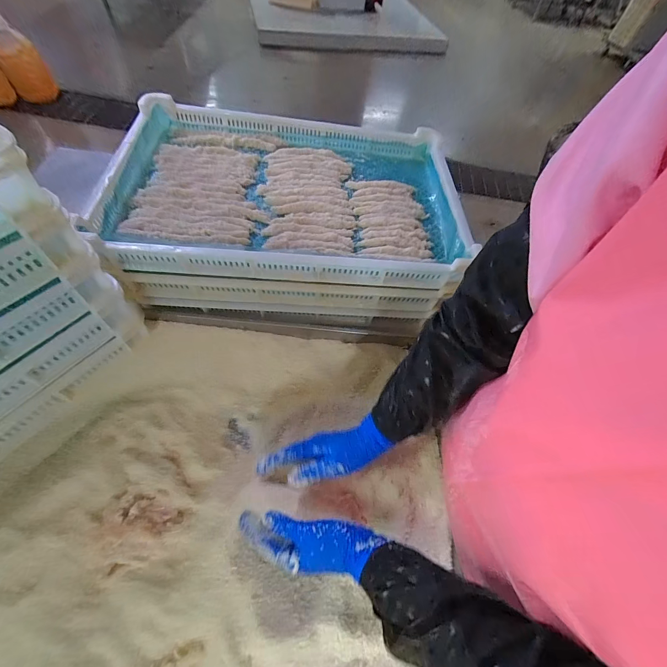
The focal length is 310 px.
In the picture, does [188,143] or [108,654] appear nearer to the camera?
[108,654]

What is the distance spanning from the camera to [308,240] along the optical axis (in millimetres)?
497

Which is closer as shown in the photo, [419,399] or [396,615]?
[396,615]

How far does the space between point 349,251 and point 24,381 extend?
1.521 feet

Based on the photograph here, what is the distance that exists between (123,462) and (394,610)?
16.12 inches

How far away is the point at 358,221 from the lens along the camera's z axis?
1.791 ft

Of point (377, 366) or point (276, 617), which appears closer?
point (276, 617)

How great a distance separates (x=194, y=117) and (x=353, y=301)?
50.1 centimetres

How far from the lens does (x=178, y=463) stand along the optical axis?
0.472 m

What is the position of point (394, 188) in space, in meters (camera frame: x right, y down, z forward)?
(0.120, -0.284, 0.603)

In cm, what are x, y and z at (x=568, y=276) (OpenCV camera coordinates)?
(17.5, -4.2, 23.0)

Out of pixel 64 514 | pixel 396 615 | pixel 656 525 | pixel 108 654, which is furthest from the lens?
pixel 64 514

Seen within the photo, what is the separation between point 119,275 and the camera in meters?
0.467

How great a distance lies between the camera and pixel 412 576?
1.012ft

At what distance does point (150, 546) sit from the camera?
410 millimetres

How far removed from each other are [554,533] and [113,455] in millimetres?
539

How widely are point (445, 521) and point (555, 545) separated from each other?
0.270 meters

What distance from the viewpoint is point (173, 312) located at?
536mm

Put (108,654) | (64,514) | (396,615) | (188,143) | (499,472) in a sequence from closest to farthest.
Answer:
(499,472) → (396,615) → (108,654) → (64,514) → (188,143)

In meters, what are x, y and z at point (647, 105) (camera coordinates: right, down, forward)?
(0.178, -0.129, 0.175)

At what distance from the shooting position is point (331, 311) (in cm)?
53.9

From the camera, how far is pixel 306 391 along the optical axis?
0.557 metres

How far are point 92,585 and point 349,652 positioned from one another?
0.329 m
